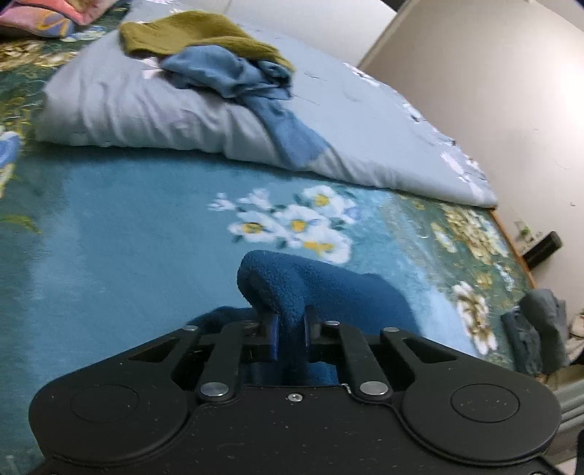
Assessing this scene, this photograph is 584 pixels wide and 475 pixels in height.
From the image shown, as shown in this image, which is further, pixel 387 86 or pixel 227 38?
pixel 387 86

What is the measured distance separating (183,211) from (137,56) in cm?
30.0

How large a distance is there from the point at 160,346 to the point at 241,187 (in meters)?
0.285

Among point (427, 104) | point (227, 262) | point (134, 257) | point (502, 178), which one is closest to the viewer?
point (134, 257)

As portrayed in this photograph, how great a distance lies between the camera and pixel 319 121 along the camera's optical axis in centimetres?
47.9

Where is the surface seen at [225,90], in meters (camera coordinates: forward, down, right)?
(0.292, -0.190, -0.086)

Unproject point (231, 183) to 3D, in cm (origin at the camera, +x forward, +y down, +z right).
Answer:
(33.9, -7.6, -8.2)

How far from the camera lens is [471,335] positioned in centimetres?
39.6

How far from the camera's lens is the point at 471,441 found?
0.035 metres

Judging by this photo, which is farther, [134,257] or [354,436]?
[134,257]

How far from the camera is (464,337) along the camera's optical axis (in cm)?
38.3

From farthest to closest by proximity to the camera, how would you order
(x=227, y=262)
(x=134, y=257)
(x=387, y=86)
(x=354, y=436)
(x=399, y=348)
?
(x=387, y=86) > (x=227, y=262) > (x=134, y=257) > (x=399, y=348) > (x=354, y=436)

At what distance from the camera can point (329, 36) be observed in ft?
4.508

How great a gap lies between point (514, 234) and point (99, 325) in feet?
7.969

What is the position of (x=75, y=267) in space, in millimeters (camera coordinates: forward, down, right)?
(182, 22, -194)

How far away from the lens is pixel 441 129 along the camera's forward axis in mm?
2169

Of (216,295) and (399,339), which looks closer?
(399,339)

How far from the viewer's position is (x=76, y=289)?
17.3cm

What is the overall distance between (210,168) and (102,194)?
14.8 cm

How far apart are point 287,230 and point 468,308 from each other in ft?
1.289

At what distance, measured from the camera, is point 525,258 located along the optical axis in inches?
55.46

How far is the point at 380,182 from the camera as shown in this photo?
507 mm

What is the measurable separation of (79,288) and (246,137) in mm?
266
